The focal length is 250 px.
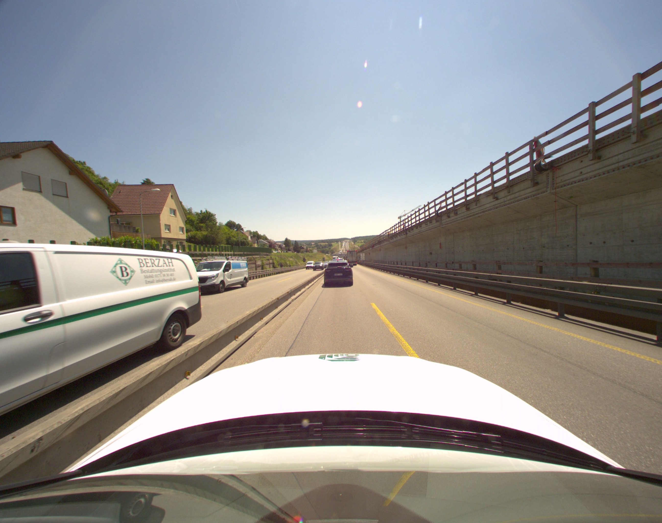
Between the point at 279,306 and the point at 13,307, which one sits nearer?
the point at 13,307

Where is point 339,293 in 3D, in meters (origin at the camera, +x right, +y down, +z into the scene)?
(0.16, 1.56, 11.74)

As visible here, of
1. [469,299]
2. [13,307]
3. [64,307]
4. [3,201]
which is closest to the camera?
[13,307]

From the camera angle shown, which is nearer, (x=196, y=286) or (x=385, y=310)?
(x=196, y=286)

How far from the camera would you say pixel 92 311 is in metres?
3.03

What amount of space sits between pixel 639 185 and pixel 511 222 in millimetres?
5780

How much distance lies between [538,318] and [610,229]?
5232 mm

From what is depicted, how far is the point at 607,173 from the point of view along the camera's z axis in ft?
24.2

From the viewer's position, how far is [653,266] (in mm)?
6007

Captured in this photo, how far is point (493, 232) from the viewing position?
14509 mm

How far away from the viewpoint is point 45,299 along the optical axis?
2.65m

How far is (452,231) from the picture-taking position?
19.2 meters

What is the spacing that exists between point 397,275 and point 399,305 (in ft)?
50.7

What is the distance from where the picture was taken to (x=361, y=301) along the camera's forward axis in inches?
366

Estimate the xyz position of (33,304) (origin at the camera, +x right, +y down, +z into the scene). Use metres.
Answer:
(-3.11, 0.45, 2.55)

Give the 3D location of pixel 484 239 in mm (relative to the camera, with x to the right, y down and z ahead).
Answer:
(9299, -1281, 15510)

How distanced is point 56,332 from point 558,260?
14420 millimetres

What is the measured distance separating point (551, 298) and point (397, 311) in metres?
3.91

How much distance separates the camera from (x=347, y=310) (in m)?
7.50

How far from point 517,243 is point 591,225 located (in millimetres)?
3758

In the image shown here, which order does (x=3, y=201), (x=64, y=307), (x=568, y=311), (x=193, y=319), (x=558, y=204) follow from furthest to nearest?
(x=3, y=201) → (x=558, y=204) → (x=568, y=311) → (x=193, y=319) → (x=64, y=307)

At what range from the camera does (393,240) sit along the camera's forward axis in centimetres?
3679

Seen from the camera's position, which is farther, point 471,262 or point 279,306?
point 471,262
